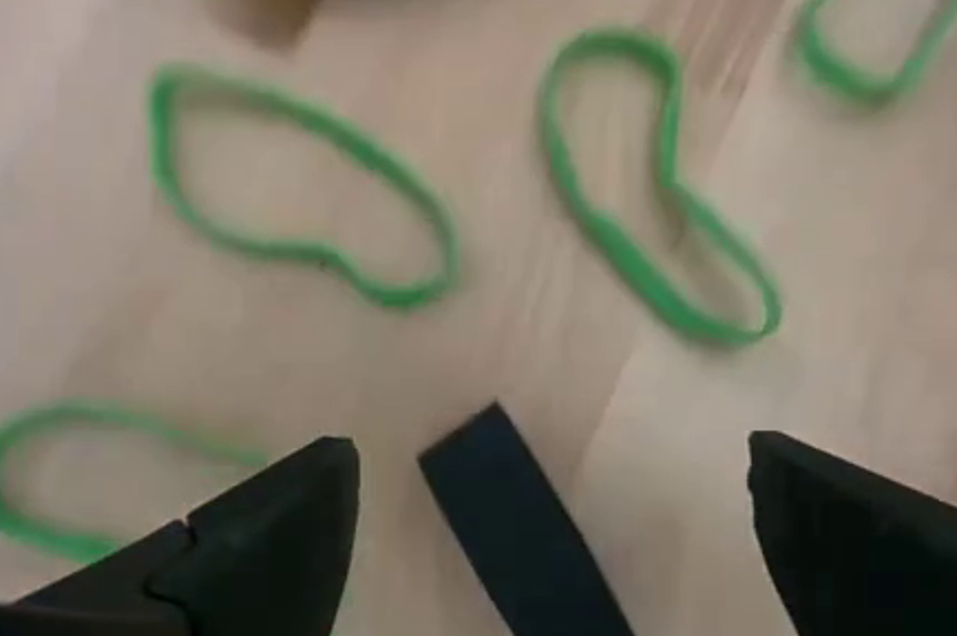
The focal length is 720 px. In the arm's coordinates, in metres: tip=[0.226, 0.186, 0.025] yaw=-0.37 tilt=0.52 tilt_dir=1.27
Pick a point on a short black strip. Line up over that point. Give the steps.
Short black strip: pixel (524, 566)
Going straight down, the gripper lands at: (543, 458)
Error right in the picture ≈ -0.004 m
Error up in the picture ≈ -0.021 m
Picture right, in the arm's axes = (cos(yaw), sin(yaw)) = (cos(-0.37), sin(-0.37)) = (0.932, -0.362)
Picture up, in the arm's axes = (-sin(yaw), cos(yaw)) = (0.362, 0.932)
Move = error right × picture right + error up × picture up = -0.004 × (0.932, -0.362) + (-0.021) × (0.362, 0.932) = (-0.011, -0.018) m
Target = tip + move = (0.226, 0.186) + (-0.011, -0.018) = (0.215, 0.168) m
Distance to move = √((-0.011)² + (-0.018)²) = 0.021 m
Already lined up (within 0.02 m)? 0.021 ≥ 0.02, so no
